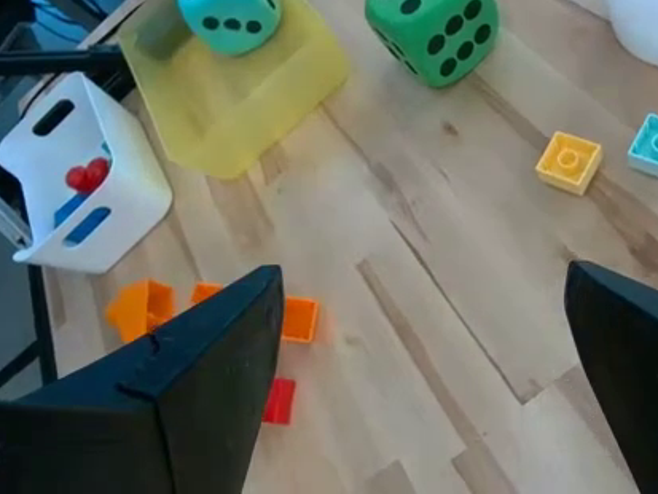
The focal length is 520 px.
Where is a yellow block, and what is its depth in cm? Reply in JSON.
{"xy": [571, 160], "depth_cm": 34.8}
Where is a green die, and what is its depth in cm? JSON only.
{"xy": [429, 7], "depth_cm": 37.5}
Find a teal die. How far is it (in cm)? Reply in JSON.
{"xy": [227, 0], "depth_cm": 51.7}
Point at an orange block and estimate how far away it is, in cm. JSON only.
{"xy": [142, 308], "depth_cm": 45.0}
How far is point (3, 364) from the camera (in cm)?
188.7
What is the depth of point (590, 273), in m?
0.10
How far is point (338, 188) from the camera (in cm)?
45.0
